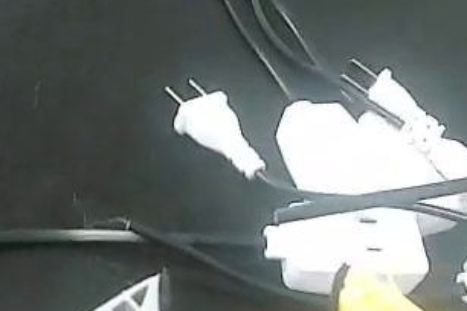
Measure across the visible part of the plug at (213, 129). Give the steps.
Actual size: about 1.9 cm
Opposite edges: (203, 146), (228, 106)
Size in pixels = sqrt((228 - 203)^2 + (146 - 106)^2) = 47 px
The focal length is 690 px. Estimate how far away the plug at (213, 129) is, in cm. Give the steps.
Depth = focal length * actual size / size in pixels = 690 * 1.9 / 47 = 27.9 cm
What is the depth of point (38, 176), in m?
0.244
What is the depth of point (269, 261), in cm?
24.7
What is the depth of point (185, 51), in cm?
30.4
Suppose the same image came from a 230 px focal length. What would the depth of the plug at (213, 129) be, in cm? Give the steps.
Depth = focal length * actual size / size in pixels = 230 * 1.9 / 47 = 9.3 cm
